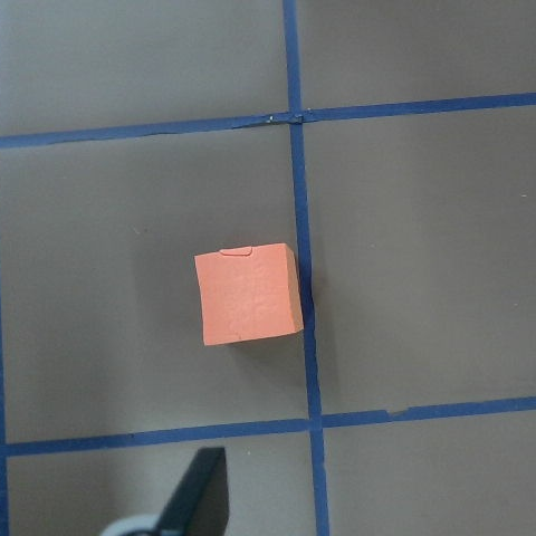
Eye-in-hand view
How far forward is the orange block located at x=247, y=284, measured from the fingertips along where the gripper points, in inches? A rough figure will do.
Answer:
7 in
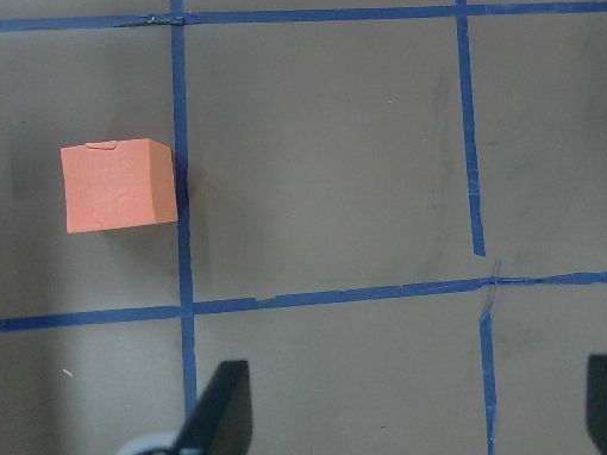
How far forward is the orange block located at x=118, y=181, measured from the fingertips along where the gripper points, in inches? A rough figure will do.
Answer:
9 in
